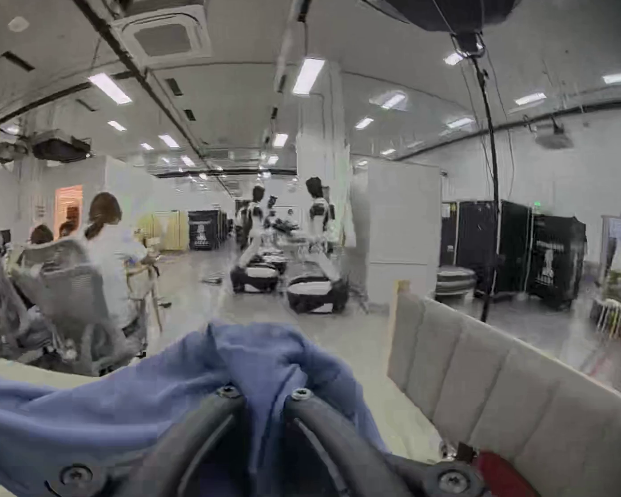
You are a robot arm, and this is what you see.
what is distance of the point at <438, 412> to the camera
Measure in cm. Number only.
59.9

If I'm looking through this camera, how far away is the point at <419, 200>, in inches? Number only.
114.1

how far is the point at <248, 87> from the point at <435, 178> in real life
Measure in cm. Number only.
506.3

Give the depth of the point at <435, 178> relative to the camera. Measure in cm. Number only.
287.6

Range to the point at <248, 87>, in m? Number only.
5.428

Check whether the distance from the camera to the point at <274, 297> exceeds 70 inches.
Yes.

